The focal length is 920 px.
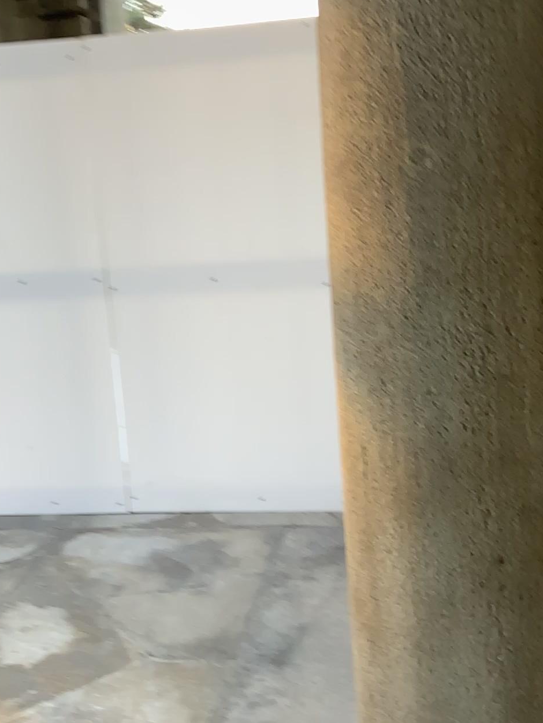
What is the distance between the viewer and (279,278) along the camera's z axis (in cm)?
390

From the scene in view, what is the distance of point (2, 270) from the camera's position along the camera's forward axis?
4.12 metres

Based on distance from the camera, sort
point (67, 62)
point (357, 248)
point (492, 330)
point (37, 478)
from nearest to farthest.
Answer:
point (492, 330)
point (357, 248)
point (67, 62)
point (37, 478)

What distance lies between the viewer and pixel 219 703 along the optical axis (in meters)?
2.77

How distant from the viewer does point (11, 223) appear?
4051 mm

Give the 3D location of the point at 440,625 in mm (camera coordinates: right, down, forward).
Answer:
(183, 285, 1017)

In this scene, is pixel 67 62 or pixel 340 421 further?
pixel 67 62

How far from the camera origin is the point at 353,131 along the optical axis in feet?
3.12

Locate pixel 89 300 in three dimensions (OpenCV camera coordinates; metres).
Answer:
(-0.80, -0.27, 4.07)

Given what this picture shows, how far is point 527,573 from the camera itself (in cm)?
97

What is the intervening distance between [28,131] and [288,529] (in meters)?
2.04

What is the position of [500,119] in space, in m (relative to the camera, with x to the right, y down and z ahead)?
(0.22, -0.23, 0.86)

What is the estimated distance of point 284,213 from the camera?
3.84 meters

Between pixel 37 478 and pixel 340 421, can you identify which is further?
pixel 37 478

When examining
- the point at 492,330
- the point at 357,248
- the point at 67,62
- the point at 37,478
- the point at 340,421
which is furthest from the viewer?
the point at 37,478

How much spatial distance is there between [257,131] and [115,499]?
1777mm

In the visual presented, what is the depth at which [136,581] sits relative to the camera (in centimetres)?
355

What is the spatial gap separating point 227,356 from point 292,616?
1216 millimetres

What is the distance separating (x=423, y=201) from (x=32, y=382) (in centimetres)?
354

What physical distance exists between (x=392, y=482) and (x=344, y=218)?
294 millimetres

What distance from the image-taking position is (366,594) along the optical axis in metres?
1.11

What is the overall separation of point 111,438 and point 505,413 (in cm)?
342

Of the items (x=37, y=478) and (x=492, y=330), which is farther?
(x=37, y=478)
